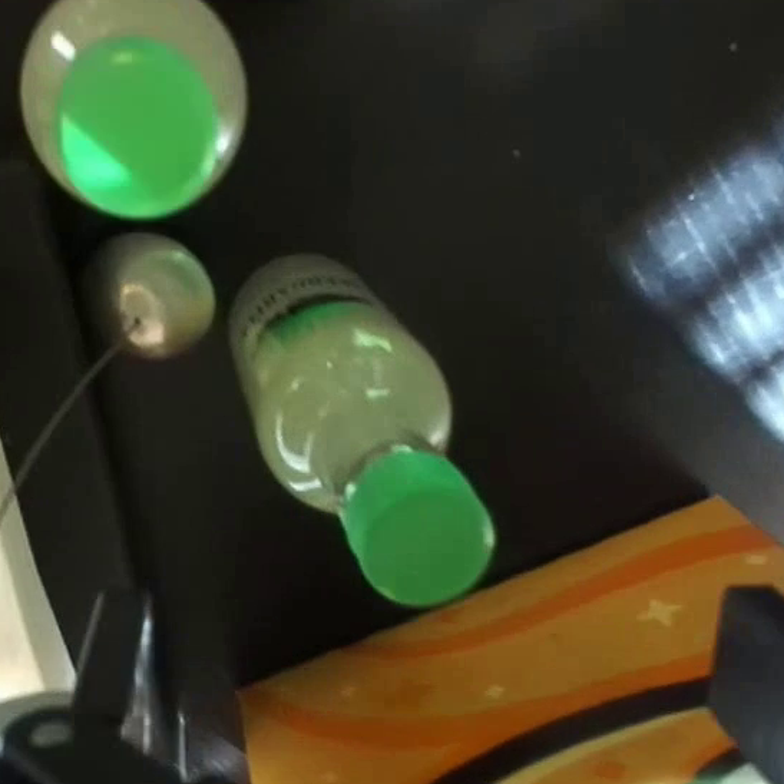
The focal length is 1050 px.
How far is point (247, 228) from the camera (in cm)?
32.9
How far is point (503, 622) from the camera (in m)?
0.363
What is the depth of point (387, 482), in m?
0.201
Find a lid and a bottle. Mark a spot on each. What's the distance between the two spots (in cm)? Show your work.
Lid: at (416, 519), depth ≈ 19.6 cm
Bottle: at (340, 376), depth ≈ 24.5 cm
Gap in the image plane ≈ 3.4 cm
Depth gap = 24.5 − 19.6 = 4.9 cm
Distance = √(gap in the image plane² + depth gap²) = √(3.4² + 4.9²) = 6.0 cm
